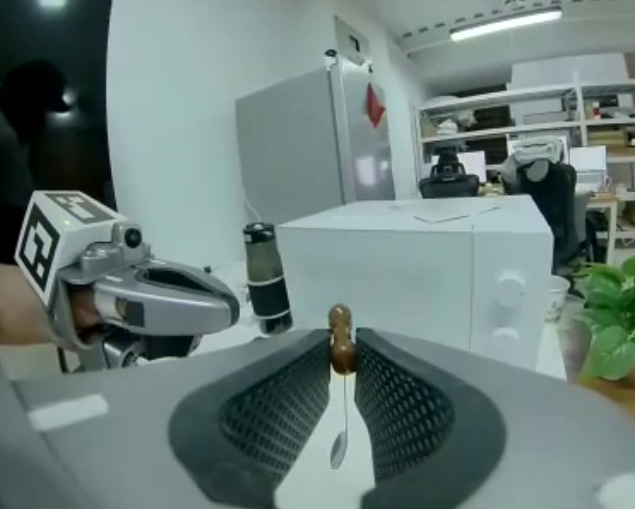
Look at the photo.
In this picture, how far from the camera is pixel [310, 271]? -> ~49.0 cm.
Find the distance between pixel [492, 113] and the camera. -> ~383.5 cm.
Does the camera see pixel [461, 84] at a greater distance than pixel [478, 47]? -> Yep.
how far apart pixel [310, 271] and pixel [492, 113] -> ~545.1 cm.
Give the depth of pixel [522, 149] relative to the camera. -> ~119.3 cm.
